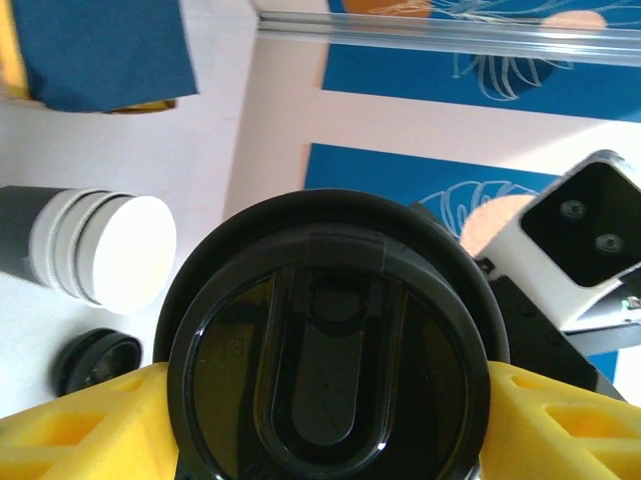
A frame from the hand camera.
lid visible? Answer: Yes
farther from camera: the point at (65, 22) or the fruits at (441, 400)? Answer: I can't tell, because I don't see any fruits.
